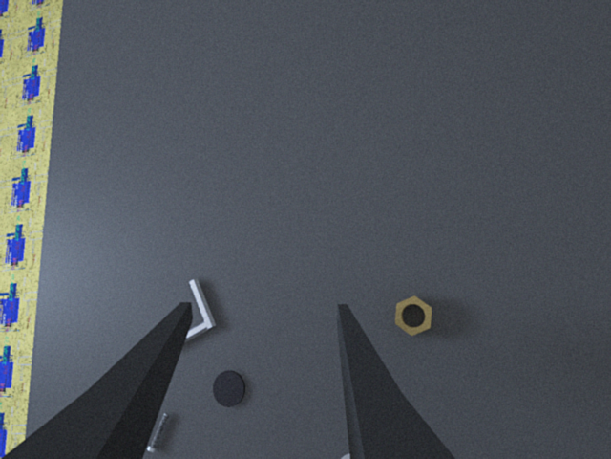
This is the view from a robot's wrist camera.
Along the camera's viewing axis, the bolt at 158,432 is 233 millimetres out.
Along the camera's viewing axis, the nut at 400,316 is 204 millimetres out.
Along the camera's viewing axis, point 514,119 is 214 millimetres out.
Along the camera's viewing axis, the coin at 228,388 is 228 millimetres out.
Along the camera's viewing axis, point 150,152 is 274 millimetres out.
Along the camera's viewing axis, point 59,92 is 307 millimetres out.
